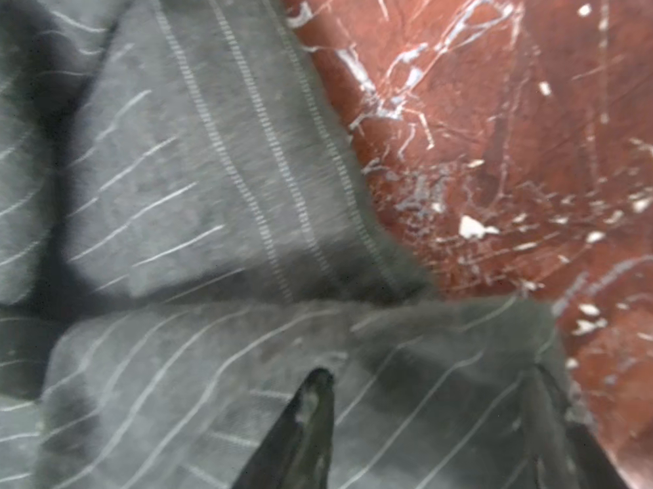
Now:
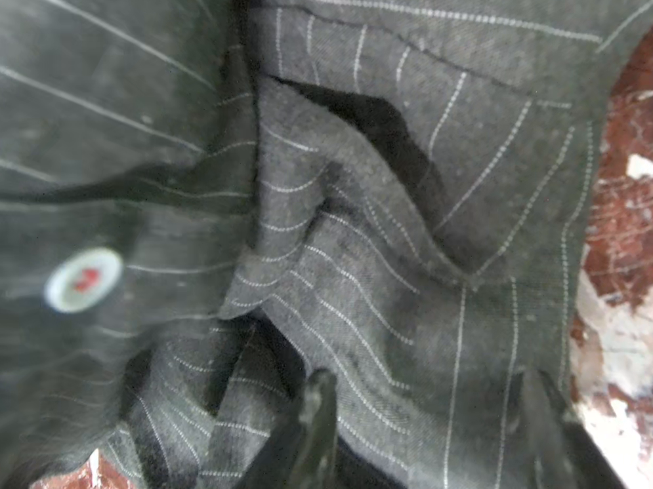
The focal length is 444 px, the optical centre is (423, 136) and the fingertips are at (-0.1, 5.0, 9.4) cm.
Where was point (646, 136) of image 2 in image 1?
[475, 200]
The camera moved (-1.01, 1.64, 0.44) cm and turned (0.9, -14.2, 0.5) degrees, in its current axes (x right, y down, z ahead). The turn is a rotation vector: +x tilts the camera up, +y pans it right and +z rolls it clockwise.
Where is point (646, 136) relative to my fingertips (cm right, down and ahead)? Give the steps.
In image 1: (475, 200)
Lens distortion: small
Corrected for the turn = (475, 200) rotated by (-0.9, 14.2, -0.5) degrees = (593, 210)
Shift in y = 210 − 136 = 74 px
Pixels from centre = 210 − 136 = 74 px
Depth = (focal length × move down − pixels from centre × move ahead) ÷ shift = (444 × 1.64 − 74 × 0.44) ÷ 74 = (728.16 − 32.56) ÷ 74 = 695.6 ÷ 74 = 9.4 cm
Right of the camera = (x − centre x) × depth ÷ focal length = (646 − 423) × 9.4 ÷ 444 = 4.7 cm
Down from the camera = (y − centre y) × depth ÷ focal length = (136 − 136) × 9.4 ÷ 444 = 0.0 cm
From the fingertips = (right, down, depth) − fingertips = (4.7, 0.0, 9.4) − (-0.1, 5.0, 9.4) = (4.8, -5.0, 0.0) cm
Between the fingers? no
